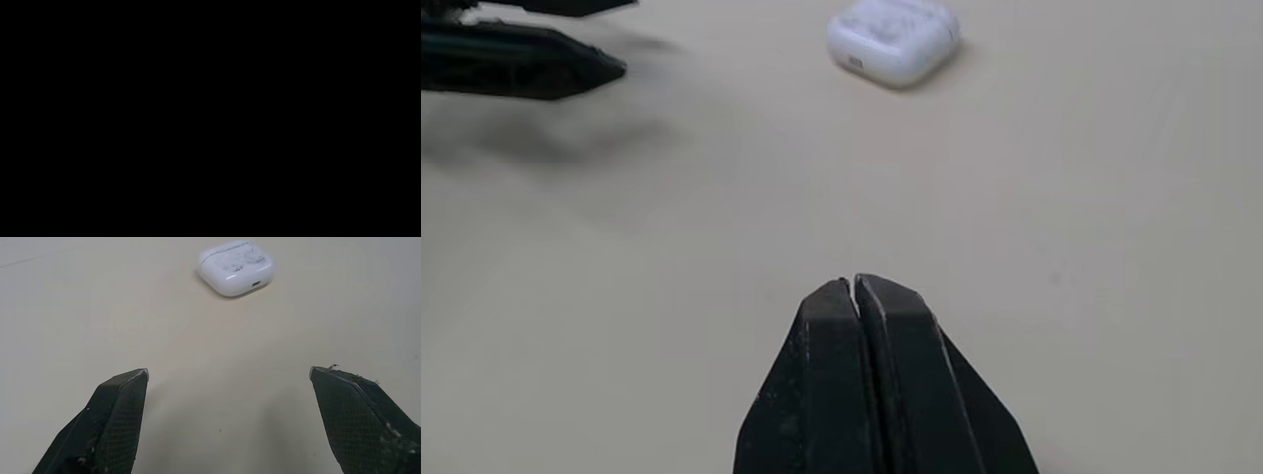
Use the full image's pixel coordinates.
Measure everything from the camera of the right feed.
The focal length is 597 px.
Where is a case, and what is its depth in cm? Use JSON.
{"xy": [893, 35], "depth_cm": 25.3}
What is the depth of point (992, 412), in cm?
6.7
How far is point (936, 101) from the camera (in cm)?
24.5
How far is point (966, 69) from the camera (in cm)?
25.3
